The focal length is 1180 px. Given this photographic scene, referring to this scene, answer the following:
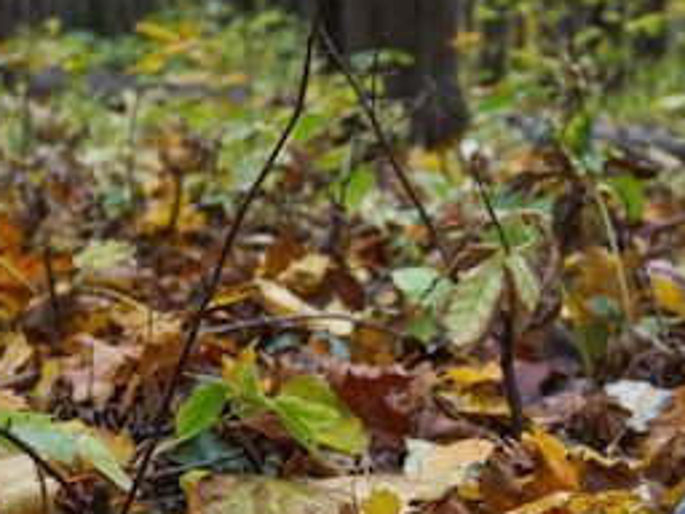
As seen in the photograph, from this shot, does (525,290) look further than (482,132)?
No

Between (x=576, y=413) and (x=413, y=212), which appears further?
(x=413, y=212)

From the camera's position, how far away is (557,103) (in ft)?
9.09

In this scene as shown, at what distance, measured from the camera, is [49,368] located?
1962 millimetres

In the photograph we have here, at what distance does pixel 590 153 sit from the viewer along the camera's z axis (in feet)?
7.55

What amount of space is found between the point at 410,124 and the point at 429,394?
10.0ft

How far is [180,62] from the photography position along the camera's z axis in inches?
186

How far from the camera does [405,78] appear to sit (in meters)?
5.24

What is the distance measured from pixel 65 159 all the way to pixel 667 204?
215cm

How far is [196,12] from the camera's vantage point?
1362cm

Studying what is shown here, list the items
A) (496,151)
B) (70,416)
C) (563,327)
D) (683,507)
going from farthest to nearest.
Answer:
(496,151) > (563,327) > (70,416) > (683,507)

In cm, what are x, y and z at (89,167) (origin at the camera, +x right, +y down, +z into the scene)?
(-87, -31, 418)

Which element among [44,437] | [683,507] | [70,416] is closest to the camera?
[44,437]

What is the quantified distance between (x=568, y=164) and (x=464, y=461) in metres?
0.84

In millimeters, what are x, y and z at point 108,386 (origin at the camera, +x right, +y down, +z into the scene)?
(-383, 213, 1991)

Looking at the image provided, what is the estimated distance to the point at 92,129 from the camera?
542cm

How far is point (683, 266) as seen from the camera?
313cm

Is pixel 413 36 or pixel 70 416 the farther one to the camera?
pixel 413 36

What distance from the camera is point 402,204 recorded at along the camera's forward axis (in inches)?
138

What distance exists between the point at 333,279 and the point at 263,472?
103cm

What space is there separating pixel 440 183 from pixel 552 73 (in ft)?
1.35

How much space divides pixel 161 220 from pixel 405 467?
1.68m

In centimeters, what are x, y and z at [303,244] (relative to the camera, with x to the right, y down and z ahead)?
(-10, -3, 311)
